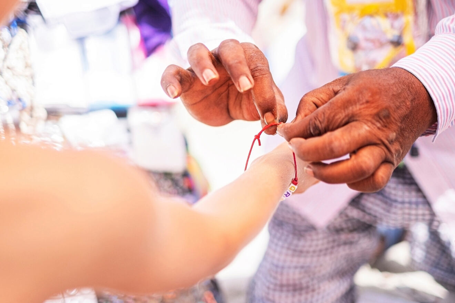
lens-to-beaded bracelet at pixel (x=294, y=180) distance: 0.482m
required jaw opening for the beaded bracelet at pixel (x=294, y=180): 0.063m
